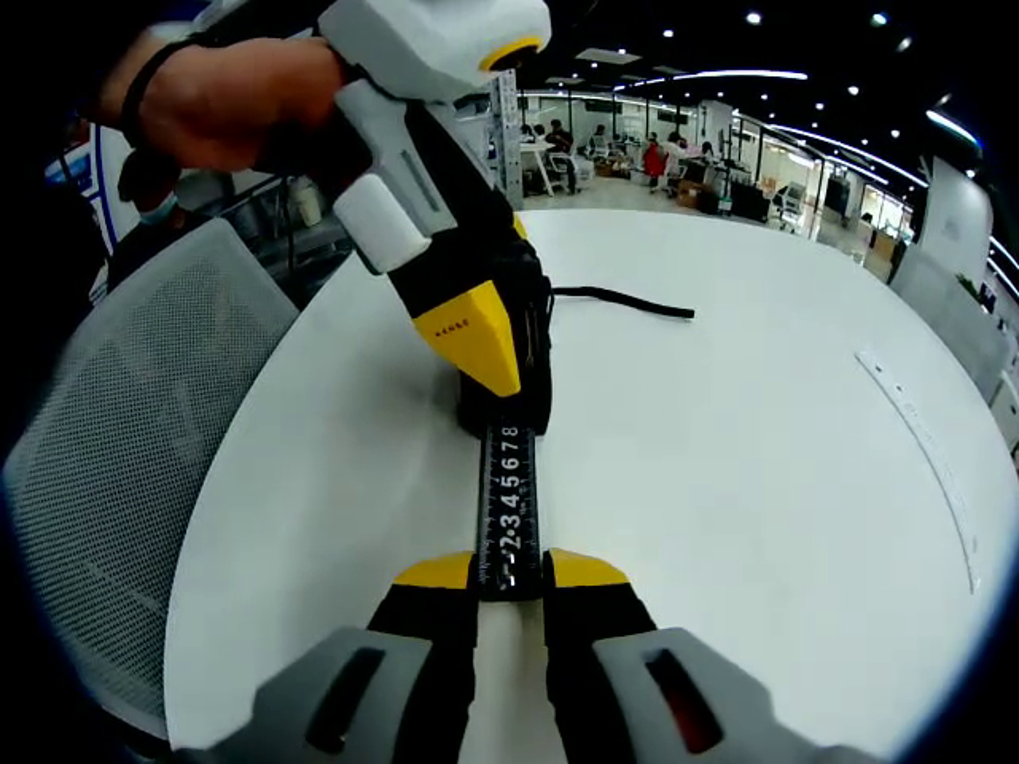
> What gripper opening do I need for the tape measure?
Approx. 0.023 meters
